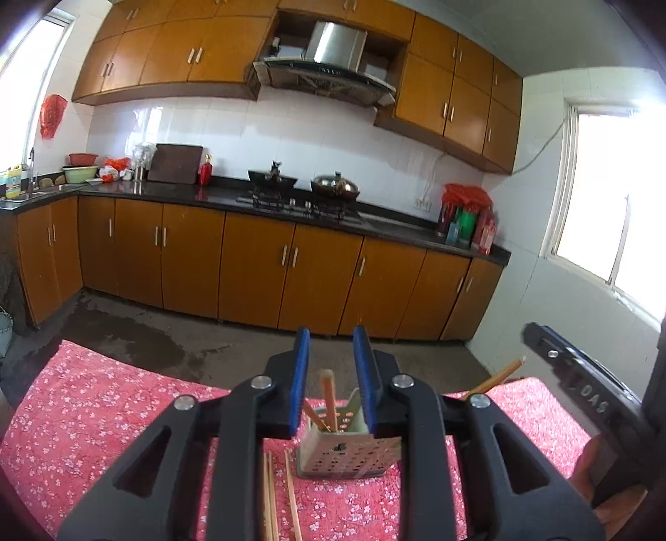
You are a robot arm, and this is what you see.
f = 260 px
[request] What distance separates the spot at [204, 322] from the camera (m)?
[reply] about 1.44 metres
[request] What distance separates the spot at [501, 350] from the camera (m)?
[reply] about 1.50 metres
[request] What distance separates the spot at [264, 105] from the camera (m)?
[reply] about 1.48 metres
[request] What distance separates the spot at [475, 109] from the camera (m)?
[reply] about 1.33 metres
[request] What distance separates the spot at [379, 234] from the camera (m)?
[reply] about 1.37 metres
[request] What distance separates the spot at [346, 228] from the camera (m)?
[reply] about 1.33 metres
